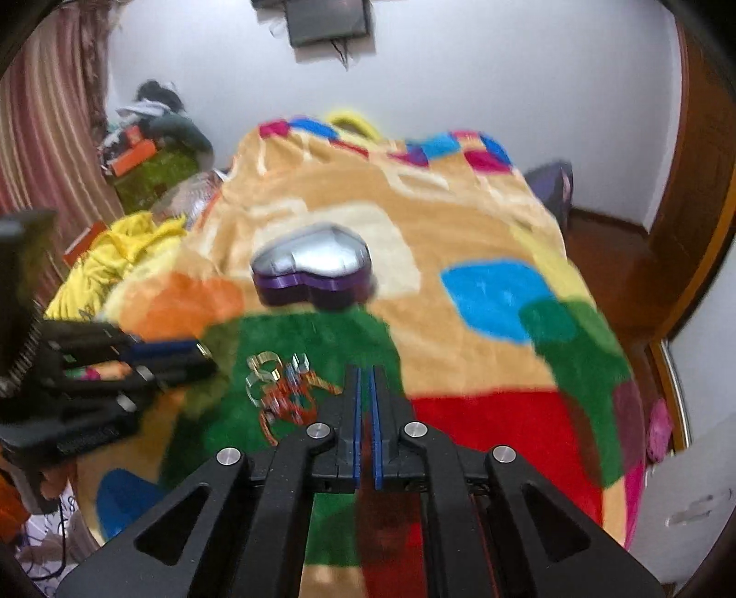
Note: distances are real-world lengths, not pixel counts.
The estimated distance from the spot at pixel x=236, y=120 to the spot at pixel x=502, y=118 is 147.0 cm.
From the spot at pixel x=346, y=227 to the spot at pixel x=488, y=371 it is 22.5 cm.
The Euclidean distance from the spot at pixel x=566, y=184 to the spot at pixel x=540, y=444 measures 139.3 cm.
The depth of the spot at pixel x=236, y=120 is 130.7 cm.
